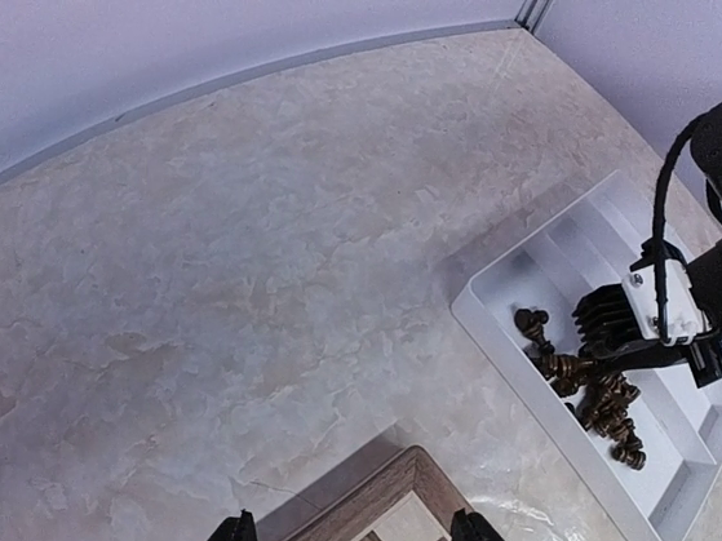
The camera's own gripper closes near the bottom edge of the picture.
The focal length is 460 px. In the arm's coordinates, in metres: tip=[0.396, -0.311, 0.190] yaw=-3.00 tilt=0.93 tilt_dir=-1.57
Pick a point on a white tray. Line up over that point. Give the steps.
White tray: pixel (583, 251)
Where the gripper would land: (301, 529)
Offset right in the image ≈ 0.255 m
Offset up in the image ≈ 0.222 m
Image right, in the arm's axes = (cos(yaw), sin(yaw)) = (cos(-3.00), sin(-3.00)) = (-0.990, -0.141)
Image up, in the arm's axes = (-sin(yaw), cos(yaw)) = (0.141, -0.990)
Move = offset right × image right + offset up × image up = 0.255 × (-0.990, -0.141) + 0.222 × (0.141, -0.990) = (-0.221, -0.256) m
Target = tip + move = (0.396, -0.311) + (-0.221, -0.256) = (0.175, -0.567) m
Distance to move = √((-0.221)² + (-0.256)²) = 0.338 m
Lined up to begin with (within 0.02 m)? 0.338 ≥ 0.02, so no
